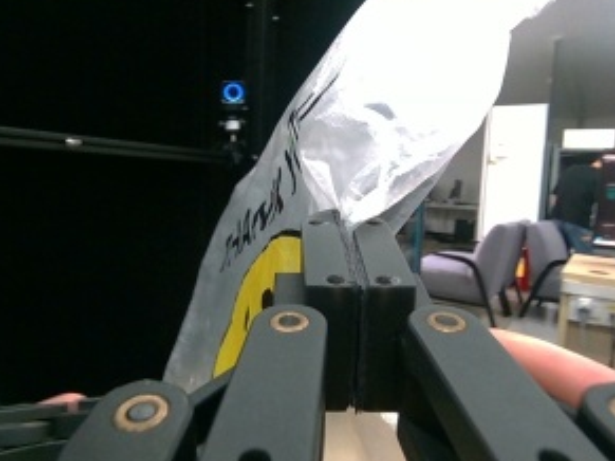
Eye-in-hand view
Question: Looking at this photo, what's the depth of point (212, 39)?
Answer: Looks like 147 centimetres.

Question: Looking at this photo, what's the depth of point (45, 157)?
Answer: Looks like 110 centimetres.

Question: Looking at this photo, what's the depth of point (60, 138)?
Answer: Looks like 105 centimetres.

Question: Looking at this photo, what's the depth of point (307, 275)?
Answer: Looks like 8 centimetres.

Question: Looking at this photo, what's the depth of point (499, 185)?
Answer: Looks like 488 centimetres.

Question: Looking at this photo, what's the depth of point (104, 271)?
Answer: Looks like 124 centimetres.

